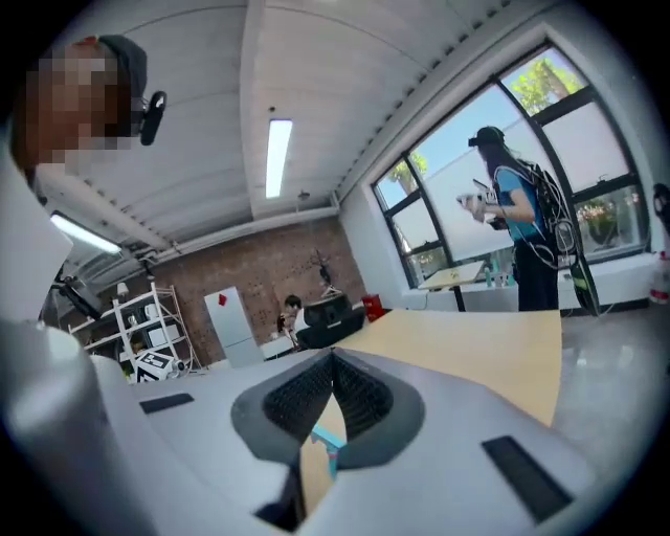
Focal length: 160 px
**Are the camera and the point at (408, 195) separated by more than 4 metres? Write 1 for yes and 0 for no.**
0

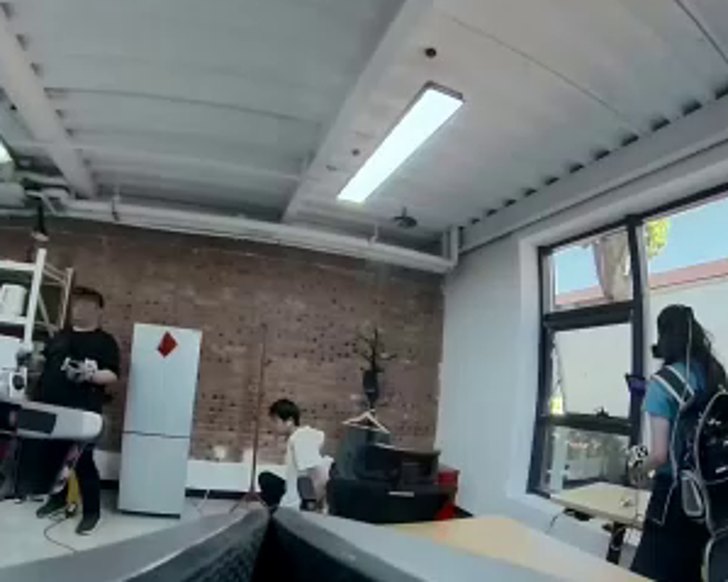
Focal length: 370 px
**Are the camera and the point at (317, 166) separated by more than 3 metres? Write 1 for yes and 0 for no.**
0

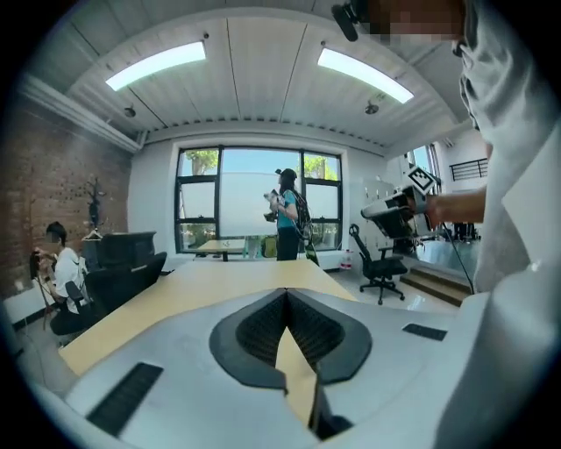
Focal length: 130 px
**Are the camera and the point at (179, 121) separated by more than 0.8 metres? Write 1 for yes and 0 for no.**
1

